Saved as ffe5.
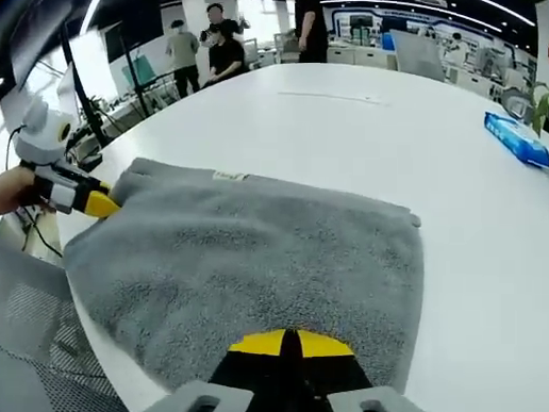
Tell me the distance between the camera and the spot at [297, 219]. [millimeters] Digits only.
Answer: 165
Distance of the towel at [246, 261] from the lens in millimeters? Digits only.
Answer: 143
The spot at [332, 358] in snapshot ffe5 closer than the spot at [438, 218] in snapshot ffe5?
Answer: yes
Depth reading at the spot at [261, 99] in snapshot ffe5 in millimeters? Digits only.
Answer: 493
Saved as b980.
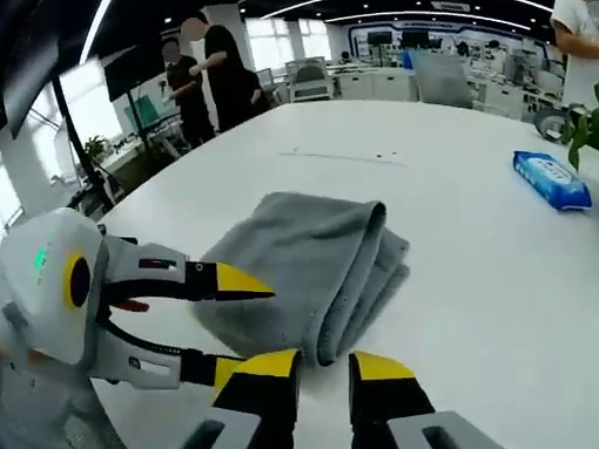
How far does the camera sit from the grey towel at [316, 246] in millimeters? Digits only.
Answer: 242
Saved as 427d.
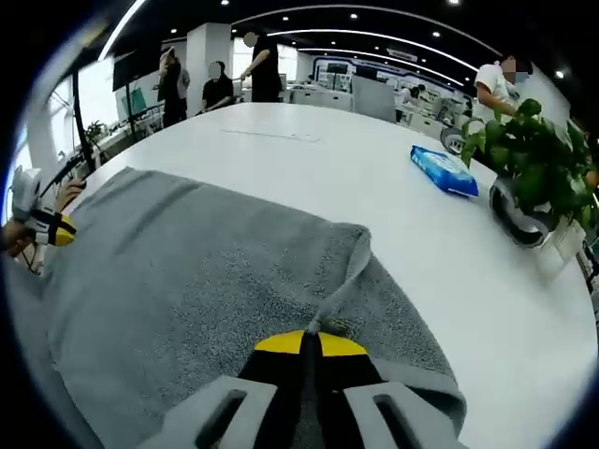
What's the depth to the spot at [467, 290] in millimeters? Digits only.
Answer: 151
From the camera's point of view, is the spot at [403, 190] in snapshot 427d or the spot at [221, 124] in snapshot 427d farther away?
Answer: spot at [221, 124] in snapshot 427d
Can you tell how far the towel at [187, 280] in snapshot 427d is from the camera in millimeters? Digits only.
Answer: 142
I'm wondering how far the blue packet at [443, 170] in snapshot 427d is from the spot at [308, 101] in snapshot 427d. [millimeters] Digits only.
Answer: 2547
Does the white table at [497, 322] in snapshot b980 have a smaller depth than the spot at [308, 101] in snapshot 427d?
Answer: yes
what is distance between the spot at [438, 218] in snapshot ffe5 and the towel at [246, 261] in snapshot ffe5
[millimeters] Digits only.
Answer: 165
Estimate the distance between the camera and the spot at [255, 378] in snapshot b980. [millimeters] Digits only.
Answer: 81
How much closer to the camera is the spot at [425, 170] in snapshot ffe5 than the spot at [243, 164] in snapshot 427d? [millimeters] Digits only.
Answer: 90
